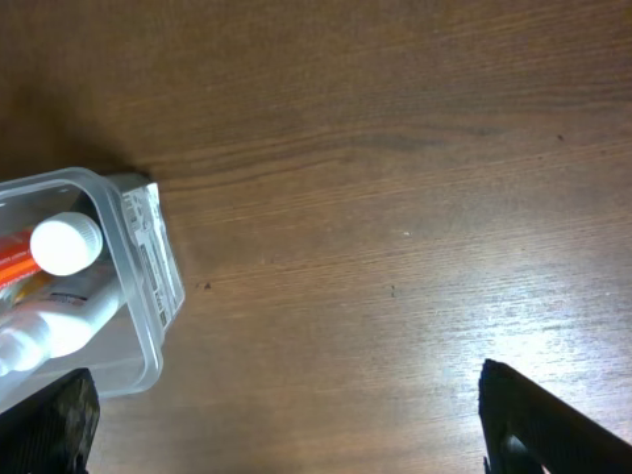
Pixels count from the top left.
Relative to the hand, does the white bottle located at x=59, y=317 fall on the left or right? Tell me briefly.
I'm going with left.
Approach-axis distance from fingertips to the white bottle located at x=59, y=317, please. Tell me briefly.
Around 5.0 in to go.
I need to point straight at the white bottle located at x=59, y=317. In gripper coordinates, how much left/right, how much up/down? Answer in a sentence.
It's 4.7 in left and 2.8 in down in the gripper's frame.
